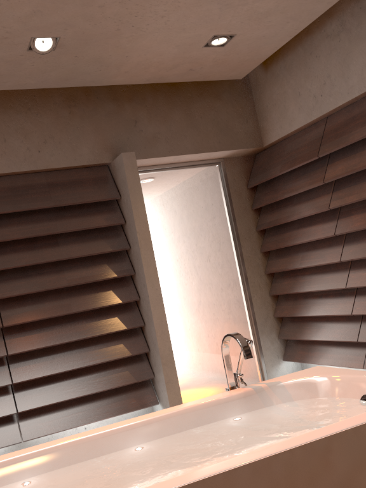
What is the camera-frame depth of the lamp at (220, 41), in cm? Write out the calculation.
Edges: (204, 46), (234, 35)
Physical size across the view: about 20.8 cm
Apparent size = sqrt((234 - 204)^2 + (46 - 35)^2) = 32 px
Focal length: about 560 px
Distance = focal length * physical size / apparent size = 560 * 20.8 / 32 = 364.0 cm
